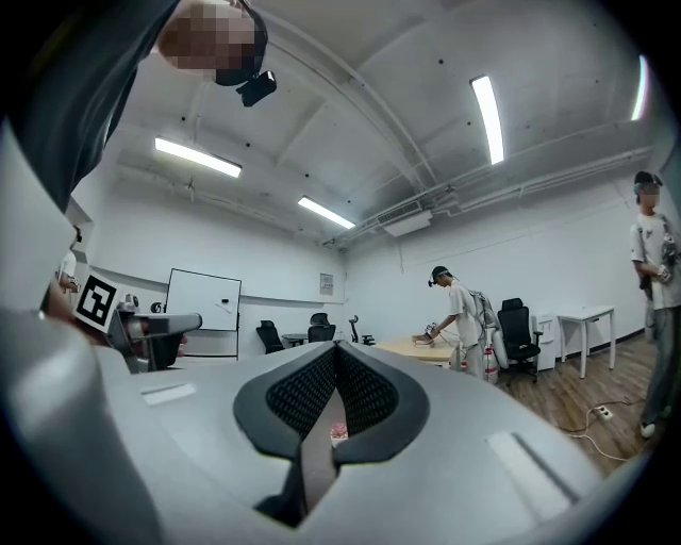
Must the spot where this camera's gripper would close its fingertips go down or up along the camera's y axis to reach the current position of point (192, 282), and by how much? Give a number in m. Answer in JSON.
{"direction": "down", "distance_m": 0.229}

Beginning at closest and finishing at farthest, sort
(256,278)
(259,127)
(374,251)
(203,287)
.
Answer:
(259,127)
(203,287)
(256,278)
(374,251)

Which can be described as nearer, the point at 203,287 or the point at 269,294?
the point at 203,287

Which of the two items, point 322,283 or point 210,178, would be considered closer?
point 210,178

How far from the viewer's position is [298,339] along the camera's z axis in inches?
114.41

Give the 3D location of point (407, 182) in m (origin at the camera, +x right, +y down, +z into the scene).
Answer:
(1.353, -1.654, 2.843)

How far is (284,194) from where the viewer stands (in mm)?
3014

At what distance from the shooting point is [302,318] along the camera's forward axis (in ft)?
12.05

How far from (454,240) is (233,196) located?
15.173ft

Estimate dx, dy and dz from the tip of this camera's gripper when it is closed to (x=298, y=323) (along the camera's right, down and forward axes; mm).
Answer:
(-938, 1289, 3473)

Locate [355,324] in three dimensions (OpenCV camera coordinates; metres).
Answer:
(0.469, 1.603, 4.245)

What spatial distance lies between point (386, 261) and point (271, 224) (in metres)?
2.96

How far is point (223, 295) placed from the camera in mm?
2467

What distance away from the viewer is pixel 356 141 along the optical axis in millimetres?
2072

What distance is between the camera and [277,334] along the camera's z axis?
9.869 feet

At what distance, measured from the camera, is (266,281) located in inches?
128.18

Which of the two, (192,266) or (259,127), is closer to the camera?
(259,127)

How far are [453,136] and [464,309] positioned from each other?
2.60 m

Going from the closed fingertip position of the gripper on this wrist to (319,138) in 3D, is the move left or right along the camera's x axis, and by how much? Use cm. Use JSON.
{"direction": "left", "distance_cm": 27.6}

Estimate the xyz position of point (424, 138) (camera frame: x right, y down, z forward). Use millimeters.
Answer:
(1343, -2002, 1963)

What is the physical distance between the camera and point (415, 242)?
3.46 m

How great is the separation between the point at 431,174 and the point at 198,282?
449.1 cm

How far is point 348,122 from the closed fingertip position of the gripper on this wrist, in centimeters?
265.5

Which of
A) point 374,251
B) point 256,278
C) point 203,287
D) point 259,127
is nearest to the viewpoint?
point 259,127

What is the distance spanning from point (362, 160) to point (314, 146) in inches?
32.29

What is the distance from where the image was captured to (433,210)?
268.0 centimetres

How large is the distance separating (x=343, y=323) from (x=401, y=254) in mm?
2510
